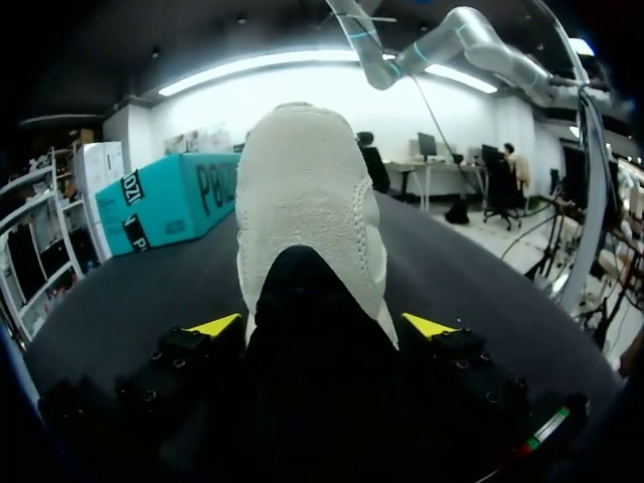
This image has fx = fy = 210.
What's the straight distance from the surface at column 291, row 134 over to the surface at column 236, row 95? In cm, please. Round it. It's about 363 centimeters.
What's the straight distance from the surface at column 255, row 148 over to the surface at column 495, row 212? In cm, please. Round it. It's about 354 centimeters.
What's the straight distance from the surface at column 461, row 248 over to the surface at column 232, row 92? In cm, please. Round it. It's about 368 centimeters.
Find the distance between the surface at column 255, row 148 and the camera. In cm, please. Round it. Around 7 centimeters.
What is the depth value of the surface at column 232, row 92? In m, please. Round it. Approximately 2.47 meters.
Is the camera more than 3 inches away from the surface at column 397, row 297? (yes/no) Yes.
